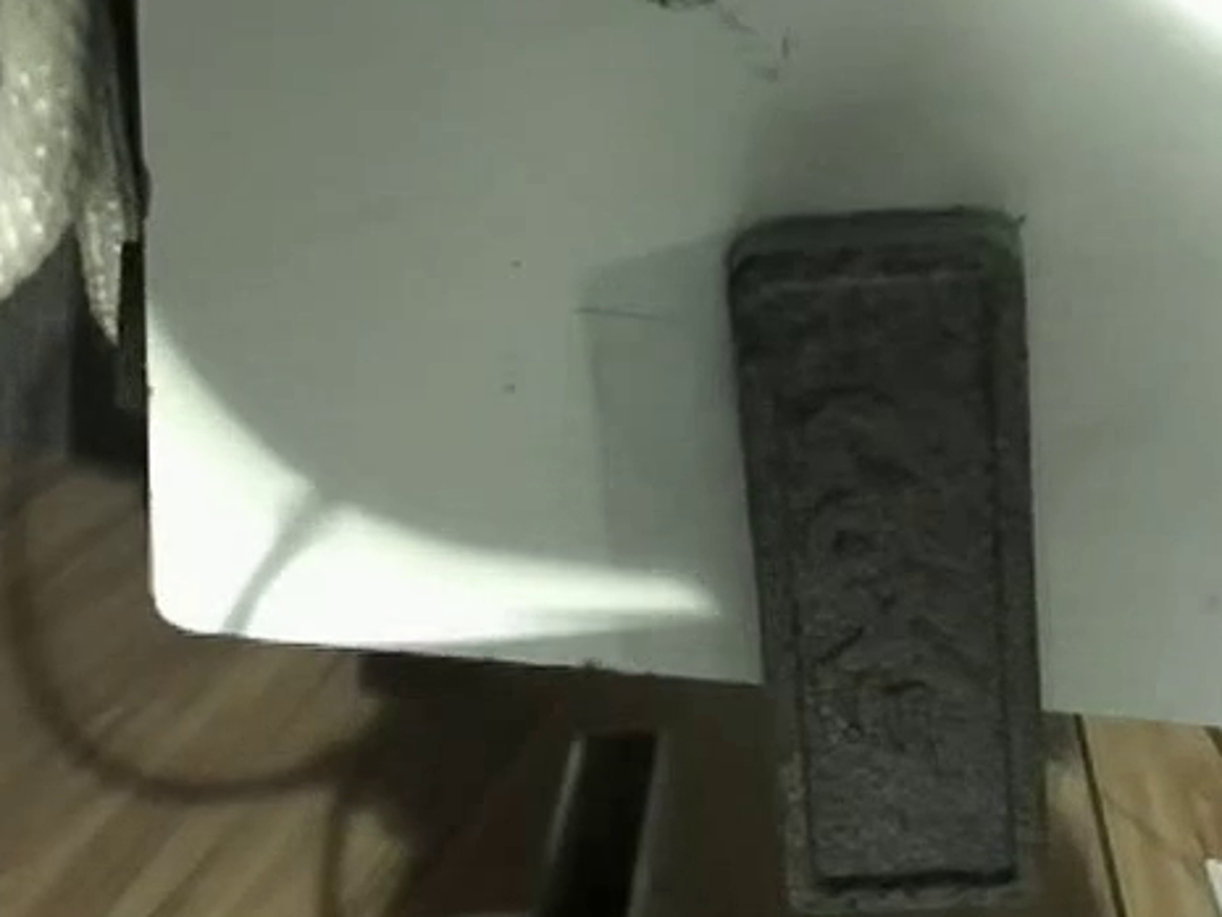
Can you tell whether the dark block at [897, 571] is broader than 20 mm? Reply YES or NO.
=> YES
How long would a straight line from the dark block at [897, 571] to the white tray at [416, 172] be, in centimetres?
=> approx 11.3 cm
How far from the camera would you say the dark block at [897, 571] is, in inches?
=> I'd say 13.2 in.
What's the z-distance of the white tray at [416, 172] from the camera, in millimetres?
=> It's 347 mm away.
